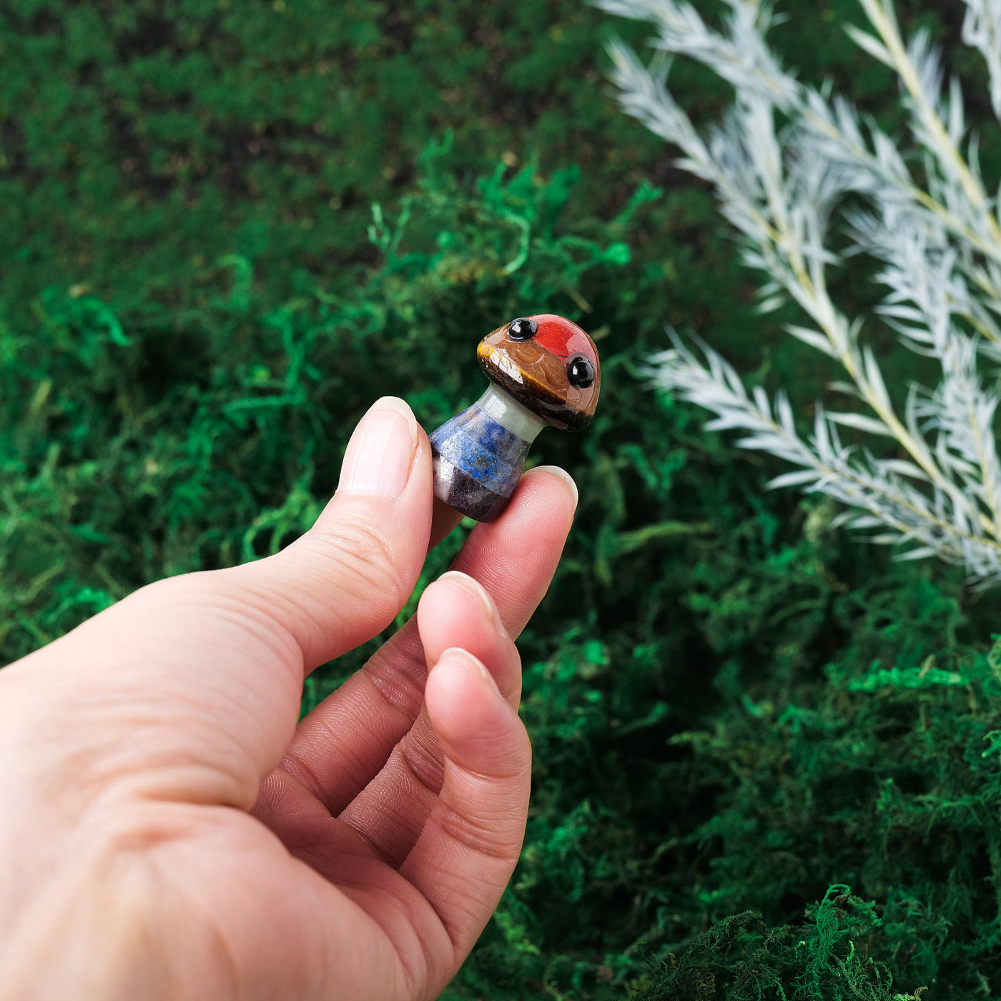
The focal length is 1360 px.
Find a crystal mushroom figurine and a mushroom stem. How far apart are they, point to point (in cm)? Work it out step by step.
Crystal mushroom figurine: pixel (515, 410), depth ≈ 21.5 cm
Mushroom stem: pixel (482, 453), depth ≈ 21.3 cm
Gap in the image plane ≈ 0.9 cm
Depth gap = 21.5 - 21.3 = 0.2 cm
Straight-line distance = sqrt(gap in the image plane^2 + depth gap^2) = sqrt(0.9^2 + 0.2^2) = 0.9 cm
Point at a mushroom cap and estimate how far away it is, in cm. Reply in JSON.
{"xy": [545, 368], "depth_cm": 20.8}
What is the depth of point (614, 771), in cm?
28.6
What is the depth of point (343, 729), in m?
0.231
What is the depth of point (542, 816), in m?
0.272
